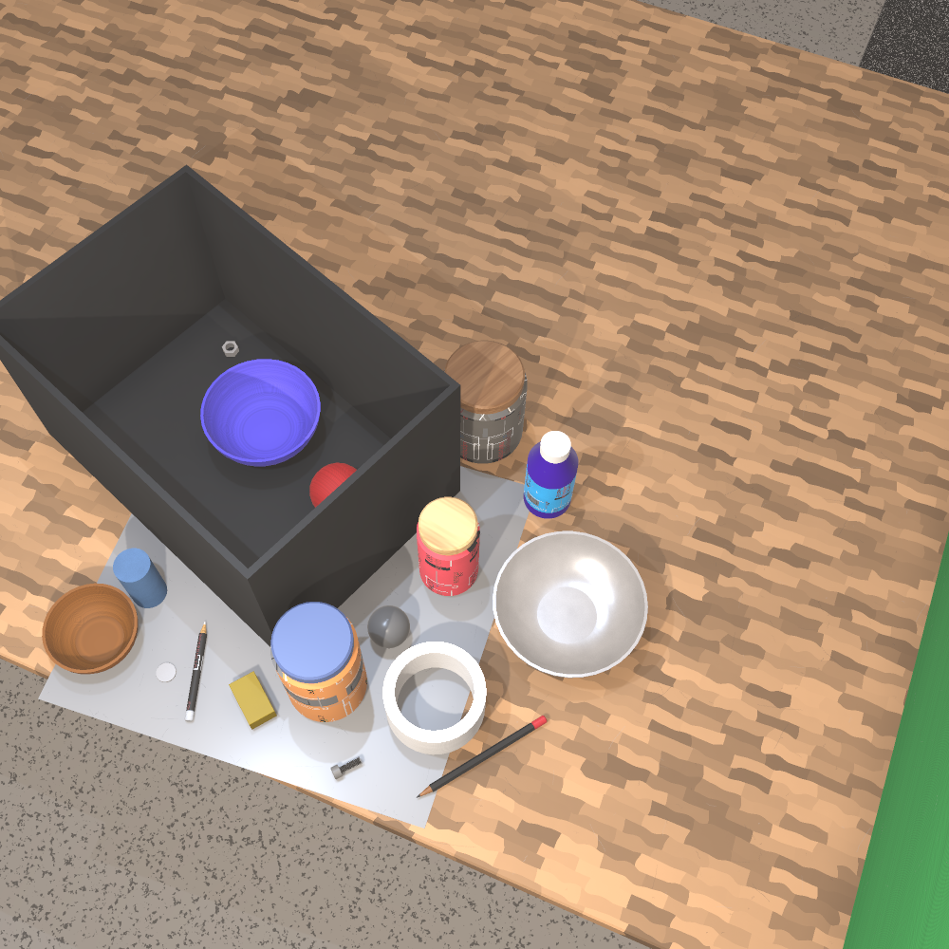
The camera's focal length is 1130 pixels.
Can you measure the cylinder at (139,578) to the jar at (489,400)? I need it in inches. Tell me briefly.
Somewhere around 15.2 inches.
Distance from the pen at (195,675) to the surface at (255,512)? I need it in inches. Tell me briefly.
Straight line: 7.3 inches.
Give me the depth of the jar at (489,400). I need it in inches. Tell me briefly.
Around 45.0 inches.
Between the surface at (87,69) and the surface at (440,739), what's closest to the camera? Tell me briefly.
The surface at (440,739) is in front.
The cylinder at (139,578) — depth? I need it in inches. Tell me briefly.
Around 43.4 inches.
